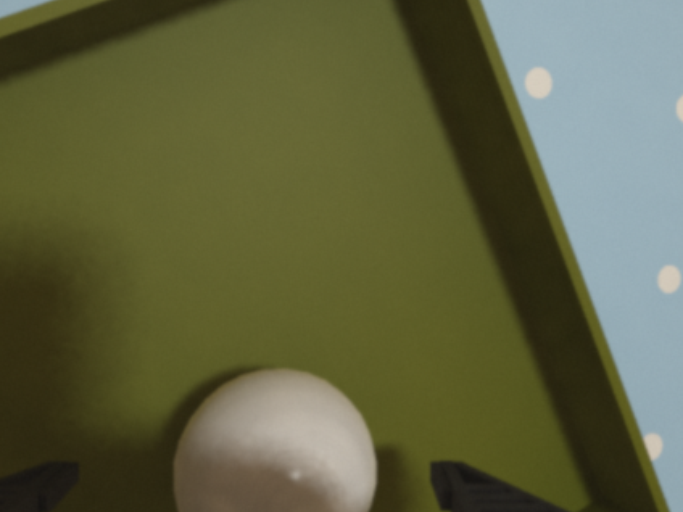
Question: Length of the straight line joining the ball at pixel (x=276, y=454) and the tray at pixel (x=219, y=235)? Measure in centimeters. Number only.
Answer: 5

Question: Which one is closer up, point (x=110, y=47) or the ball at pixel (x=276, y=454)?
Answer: ball at pixel (x=276, y=454)

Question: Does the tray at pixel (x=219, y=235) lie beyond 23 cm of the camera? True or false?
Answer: False.

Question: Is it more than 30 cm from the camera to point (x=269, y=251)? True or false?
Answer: False.

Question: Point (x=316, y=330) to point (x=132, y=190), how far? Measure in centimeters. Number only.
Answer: 5

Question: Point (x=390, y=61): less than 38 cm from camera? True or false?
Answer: True.

